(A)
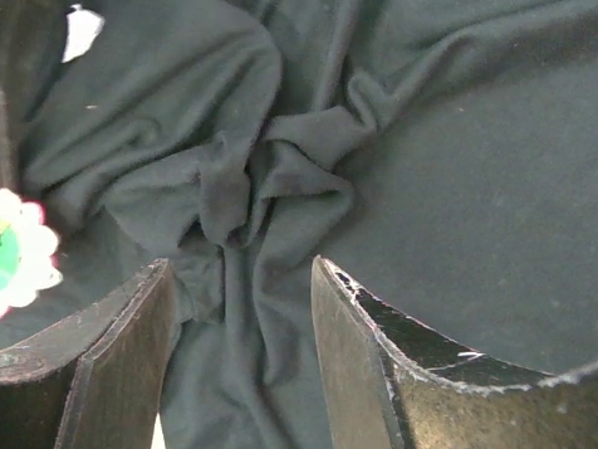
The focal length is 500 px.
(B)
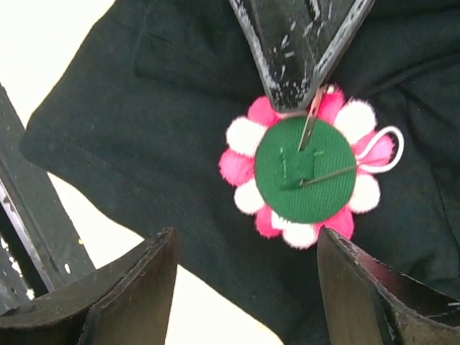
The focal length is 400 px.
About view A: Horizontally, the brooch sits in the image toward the left.
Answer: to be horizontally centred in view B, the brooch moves left.
